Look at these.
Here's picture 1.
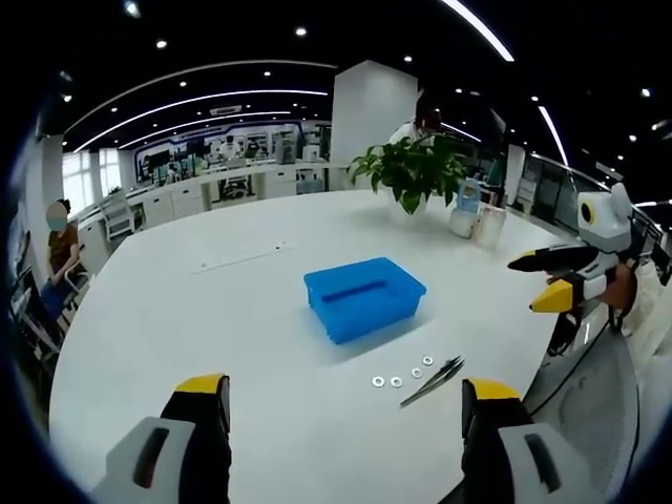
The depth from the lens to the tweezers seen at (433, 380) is 10.0 inches.
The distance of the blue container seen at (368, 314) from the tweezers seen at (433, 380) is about 5.1 inches.
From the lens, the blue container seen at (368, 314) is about 11.7 inches away.
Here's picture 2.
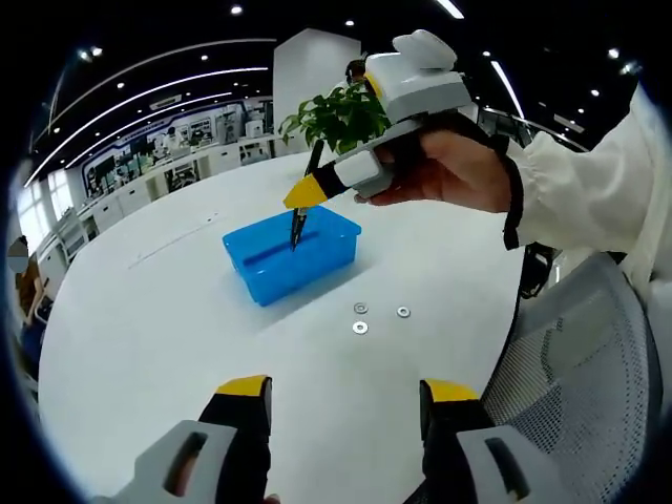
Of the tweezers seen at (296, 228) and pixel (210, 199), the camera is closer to the tweezers seen at (296, 228).
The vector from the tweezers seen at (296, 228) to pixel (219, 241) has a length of 9.8 inches.
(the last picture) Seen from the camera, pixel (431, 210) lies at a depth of 19.1 inches.
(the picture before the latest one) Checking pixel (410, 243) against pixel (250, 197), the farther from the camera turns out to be pixel (250, 197).
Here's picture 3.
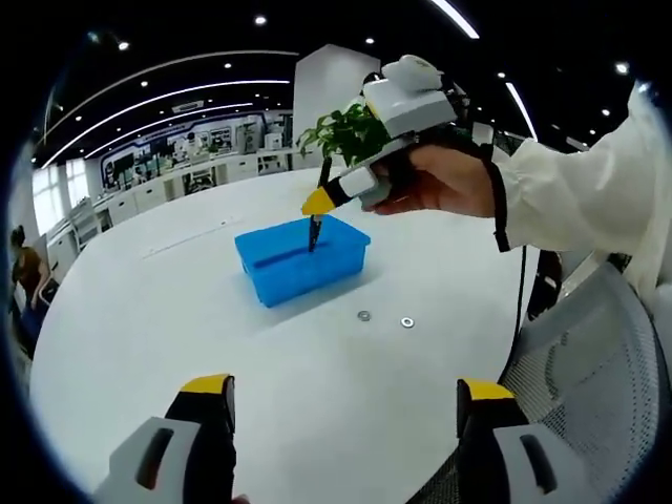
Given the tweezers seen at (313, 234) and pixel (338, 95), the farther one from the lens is pixel (338, 95).
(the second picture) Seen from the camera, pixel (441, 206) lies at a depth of 20.1 inches.
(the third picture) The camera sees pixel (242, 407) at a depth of 6.0 inches.
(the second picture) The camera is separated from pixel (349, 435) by 5.8 inches.
